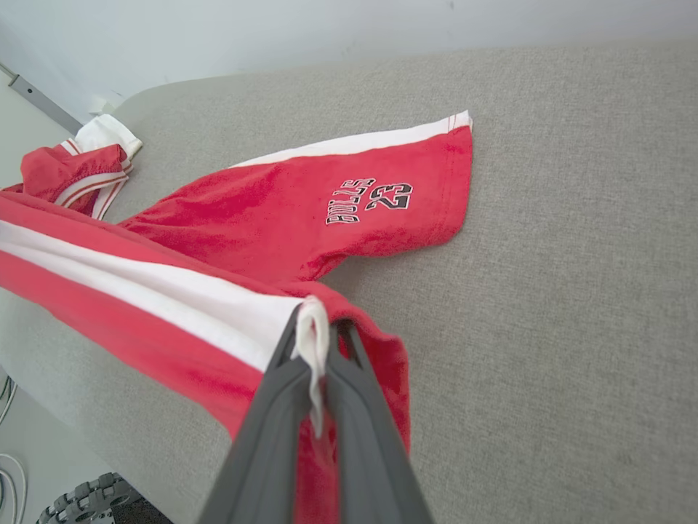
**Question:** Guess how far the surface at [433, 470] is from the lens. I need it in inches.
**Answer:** about 8.1 in

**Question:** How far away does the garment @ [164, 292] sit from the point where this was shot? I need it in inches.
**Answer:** about 6.6 in

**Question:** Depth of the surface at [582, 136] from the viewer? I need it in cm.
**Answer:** about 26.6 cm

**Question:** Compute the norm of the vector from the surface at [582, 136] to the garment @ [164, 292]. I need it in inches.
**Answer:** about 11.4 in

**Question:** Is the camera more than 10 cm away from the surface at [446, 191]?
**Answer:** yep

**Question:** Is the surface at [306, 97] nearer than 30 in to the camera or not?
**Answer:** yep

